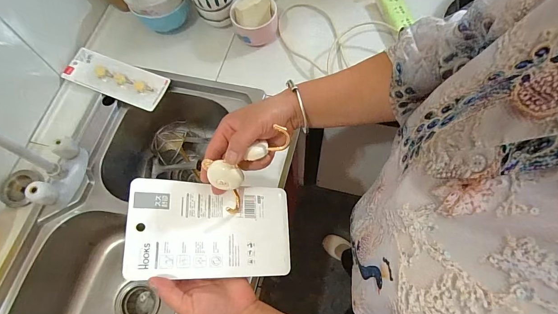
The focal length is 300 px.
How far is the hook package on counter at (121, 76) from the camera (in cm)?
72.9
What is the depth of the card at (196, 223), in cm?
38.2
